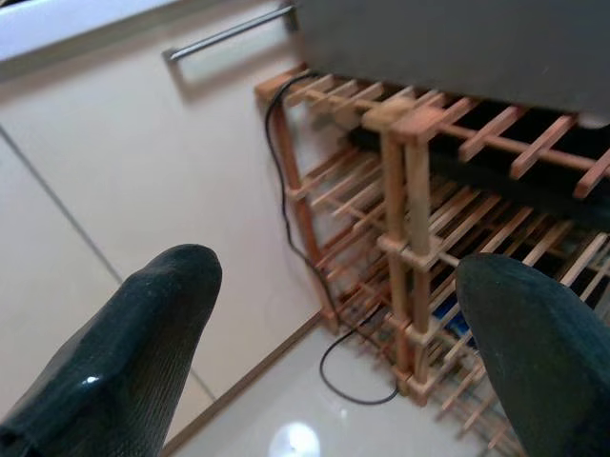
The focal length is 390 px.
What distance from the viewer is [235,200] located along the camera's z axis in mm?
625

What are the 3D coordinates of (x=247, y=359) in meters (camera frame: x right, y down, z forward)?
(-0.128, 0.283, 0.832)

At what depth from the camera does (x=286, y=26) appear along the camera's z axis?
1.795 feet

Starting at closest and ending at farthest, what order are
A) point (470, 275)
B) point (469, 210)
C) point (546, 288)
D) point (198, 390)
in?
point (546, 288)
point (470, 275)
point (469, 210)
point (198, 390)

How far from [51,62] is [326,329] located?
79.6 cm

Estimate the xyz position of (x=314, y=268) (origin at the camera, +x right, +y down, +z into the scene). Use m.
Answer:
(0.015, 0.086, 0.813)

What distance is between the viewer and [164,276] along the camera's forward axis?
7.7 cm

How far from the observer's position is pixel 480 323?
0.297ft

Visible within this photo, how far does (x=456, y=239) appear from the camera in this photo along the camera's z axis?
527 mm

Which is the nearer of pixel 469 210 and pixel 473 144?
pixel 473 144

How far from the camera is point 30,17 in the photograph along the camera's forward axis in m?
0.377

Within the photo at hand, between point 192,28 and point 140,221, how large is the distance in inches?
10.31

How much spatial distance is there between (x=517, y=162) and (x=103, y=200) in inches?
18.69

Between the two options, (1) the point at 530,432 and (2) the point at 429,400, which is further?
(2) the point at 429,400

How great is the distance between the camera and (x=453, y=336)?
2.202 ft

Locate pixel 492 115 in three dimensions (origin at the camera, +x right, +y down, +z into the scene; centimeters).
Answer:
(19.8, -12.0, 41.2)

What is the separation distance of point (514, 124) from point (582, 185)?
110mm

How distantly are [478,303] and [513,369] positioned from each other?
1.7cm

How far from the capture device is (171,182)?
544mm

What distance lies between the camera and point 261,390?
905 millimetres

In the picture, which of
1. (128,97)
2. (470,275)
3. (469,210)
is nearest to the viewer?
(470,275)

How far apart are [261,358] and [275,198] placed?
391mm

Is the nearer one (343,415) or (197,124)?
(197,124)
